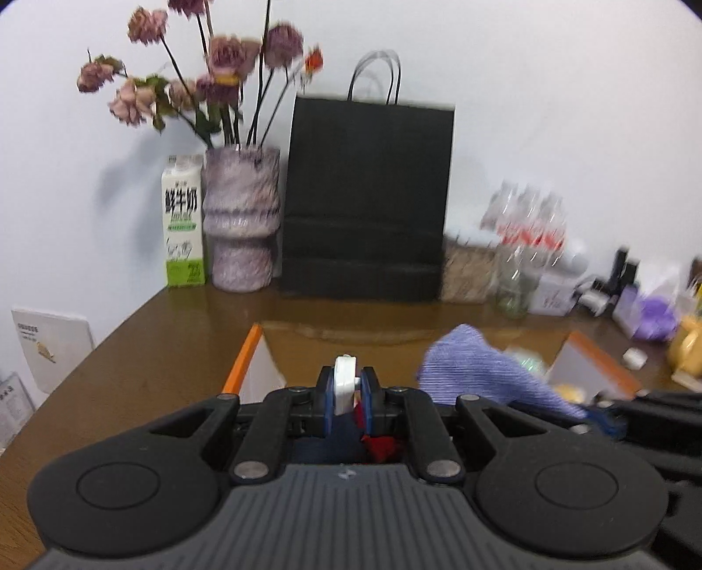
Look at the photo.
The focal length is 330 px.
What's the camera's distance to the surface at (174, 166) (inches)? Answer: 18.6 inches
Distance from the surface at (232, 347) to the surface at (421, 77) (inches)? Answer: 21.8 inches
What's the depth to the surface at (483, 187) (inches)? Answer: 22.8 inches
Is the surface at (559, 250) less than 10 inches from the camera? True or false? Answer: false
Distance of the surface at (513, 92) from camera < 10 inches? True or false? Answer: false
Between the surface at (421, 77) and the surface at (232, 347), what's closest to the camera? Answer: the surface at (232, 347)
